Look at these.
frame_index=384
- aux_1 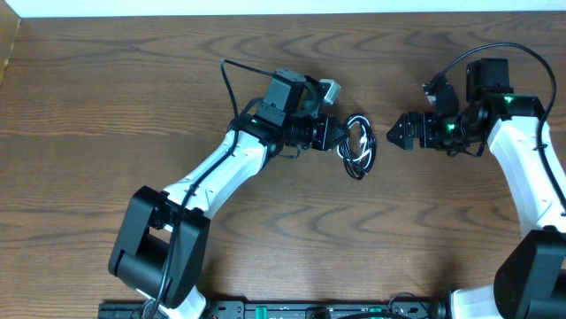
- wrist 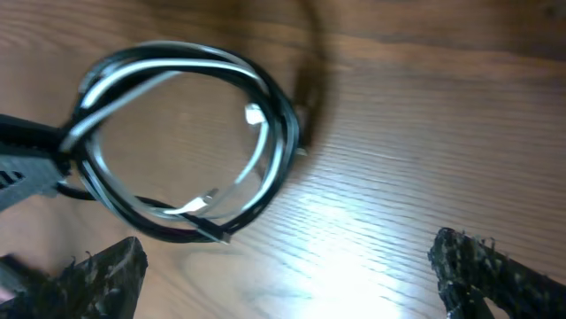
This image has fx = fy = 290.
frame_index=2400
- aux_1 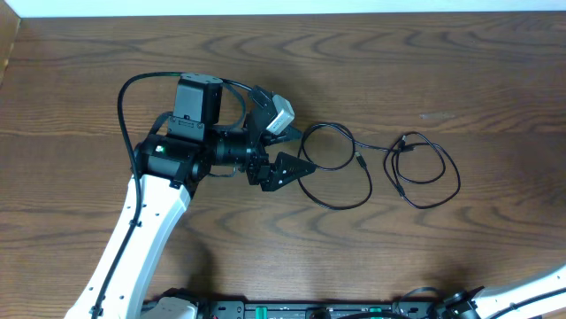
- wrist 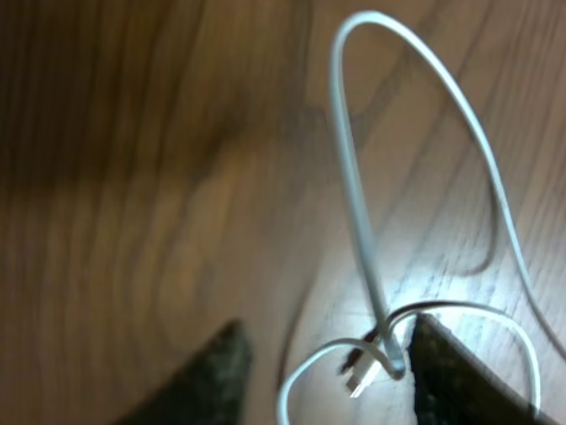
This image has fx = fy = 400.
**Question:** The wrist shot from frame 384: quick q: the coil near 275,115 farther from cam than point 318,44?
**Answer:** no

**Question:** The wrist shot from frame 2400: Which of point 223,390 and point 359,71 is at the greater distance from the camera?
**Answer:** point 359,71

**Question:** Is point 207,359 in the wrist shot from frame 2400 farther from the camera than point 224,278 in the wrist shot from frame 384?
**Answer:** no

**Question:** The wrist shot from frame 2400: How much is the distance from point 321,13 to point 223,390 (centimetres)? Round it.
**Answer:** ~14 cm

